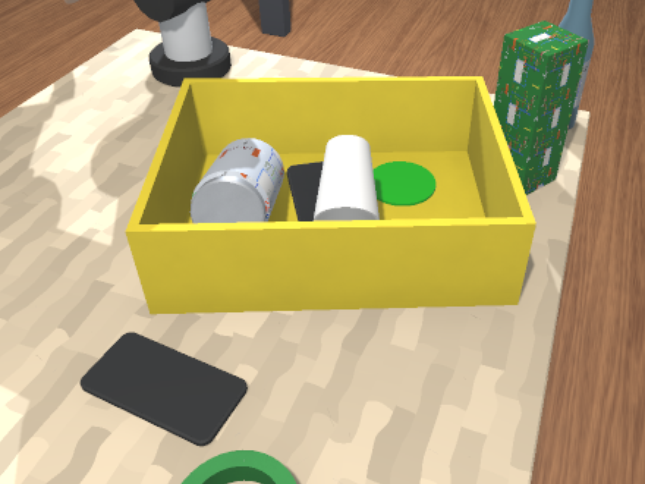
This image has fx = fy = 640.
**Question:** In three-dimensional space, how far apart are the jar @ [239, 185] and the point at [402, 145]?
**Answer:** It's about 311 mm.

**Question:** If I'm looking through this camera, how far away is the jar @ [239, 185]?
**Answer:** 684 mm or so.

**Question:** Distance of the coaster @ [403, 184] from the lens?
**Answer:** Its depth is about 855 mm.

